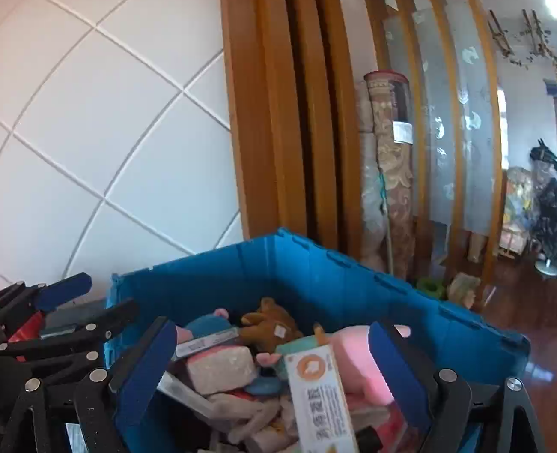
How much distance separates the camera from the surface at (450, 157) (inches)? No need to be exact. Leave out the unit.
42
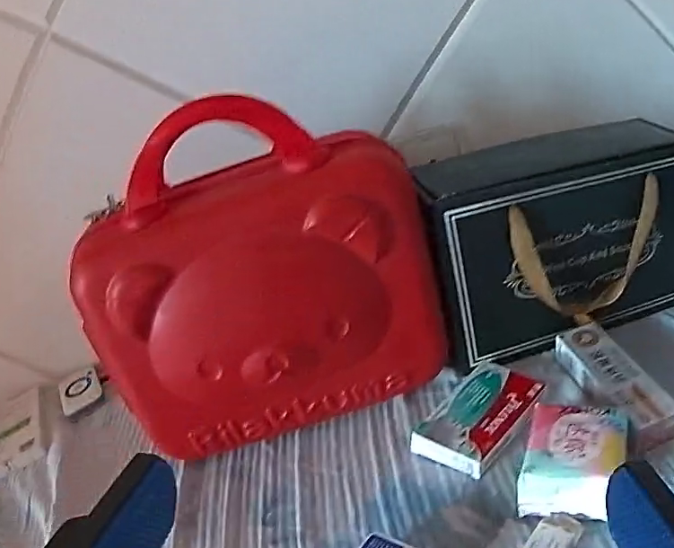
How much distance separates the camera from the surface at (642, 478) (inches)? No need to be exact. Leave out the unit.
4
